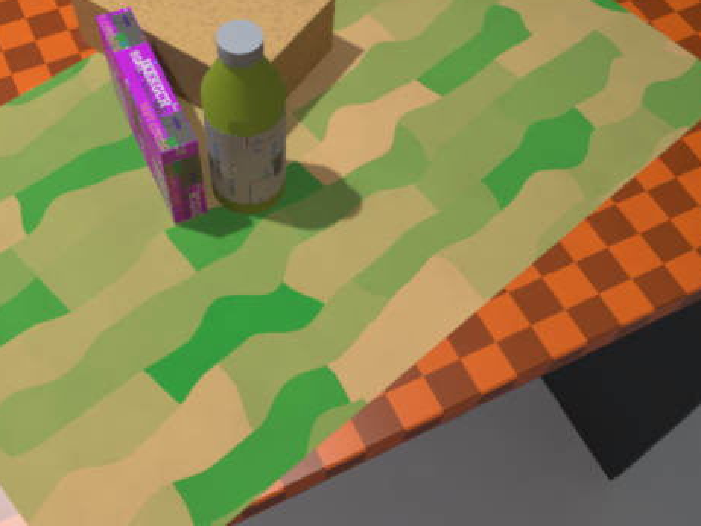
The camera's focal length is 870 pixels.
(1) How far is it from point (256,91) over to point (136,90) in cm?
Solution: around 10.3 cm
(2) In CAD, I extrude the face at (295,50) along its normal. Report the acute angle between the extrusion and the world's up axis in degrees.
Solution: around 90 degrees
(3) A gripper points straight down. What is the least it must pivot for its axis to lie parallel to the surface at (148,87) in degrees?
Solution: around 90 degrees
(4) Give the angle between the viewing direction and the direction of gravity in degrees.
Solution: around 30 degrees
